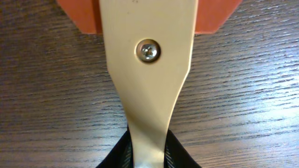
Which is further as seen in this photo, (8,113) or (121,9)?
(8,113)

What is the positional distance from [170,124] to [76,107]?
57 millimetres

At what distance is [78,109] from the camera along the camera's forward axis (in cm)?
9.0

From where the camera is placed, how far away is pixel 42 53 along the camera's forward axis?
77mm

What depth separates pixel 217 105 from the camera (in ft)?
0.28

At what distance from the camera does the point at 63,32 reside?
0.239 ft

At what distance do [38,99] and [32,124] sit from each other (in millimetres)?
20

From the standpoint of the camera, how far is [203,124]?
3.64 inches

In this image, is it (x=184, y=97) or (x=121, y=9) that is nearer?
(x=121, y=9)

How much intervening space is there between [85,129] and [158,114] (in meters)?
0.06

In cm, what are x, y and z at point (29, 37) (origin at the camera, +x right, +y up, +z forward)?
(-6.0, 2.3, 7.4)

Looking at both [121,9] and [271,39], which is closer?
[121,9]

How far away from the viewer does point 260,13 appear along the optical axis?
0.07 m

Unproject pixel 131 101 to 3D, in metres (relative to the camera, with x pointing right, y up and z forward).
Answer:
(-0.007, -0.007, 0.063)

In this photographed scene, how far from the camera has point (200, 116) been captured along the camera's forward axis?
9.0 centimetres

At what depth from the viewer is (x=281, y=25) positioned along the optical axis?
0.07 metres

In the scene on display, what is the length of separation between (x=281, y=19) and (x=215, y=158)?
0.295 ft
